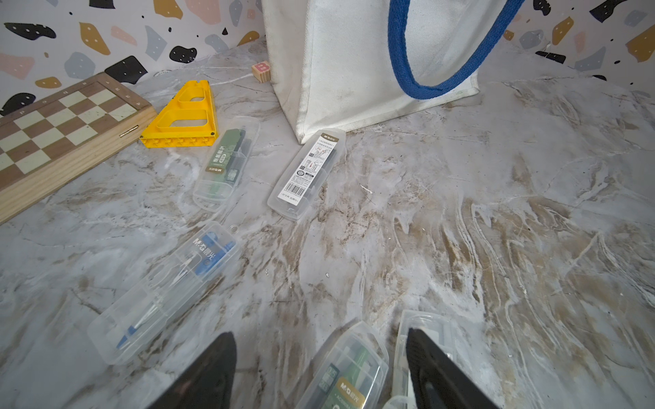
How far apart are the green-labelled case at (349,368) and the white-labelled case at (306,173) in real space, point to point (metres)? 0.180
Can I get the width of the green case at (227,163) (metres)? 0.041
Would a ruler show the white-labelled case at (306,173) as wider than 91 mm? no
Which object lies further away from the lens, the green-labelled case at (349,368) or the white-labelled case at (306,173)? white-labelled case
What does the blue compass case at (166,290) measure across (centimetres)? 4.7
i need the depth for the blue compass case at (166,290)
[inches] 8.0
